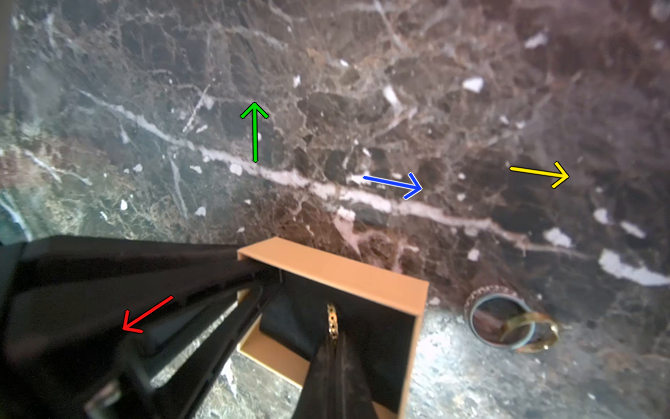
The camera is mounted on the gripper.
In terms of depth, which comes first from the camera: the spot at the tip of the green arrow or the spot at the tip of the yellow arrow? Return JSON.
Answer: {"result": "spot at the tip of the yellow arrow"}
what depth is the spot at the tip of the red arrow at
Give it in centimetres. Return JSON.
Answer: {"result_cm": 6.0}
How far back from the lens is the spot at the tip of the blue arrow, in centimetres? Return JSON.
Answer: {"result_cm": 9.9}
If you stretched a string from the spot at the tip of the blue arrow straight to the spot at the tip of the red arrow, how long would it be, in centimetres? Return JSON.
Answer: {"result_cm": 10.4}
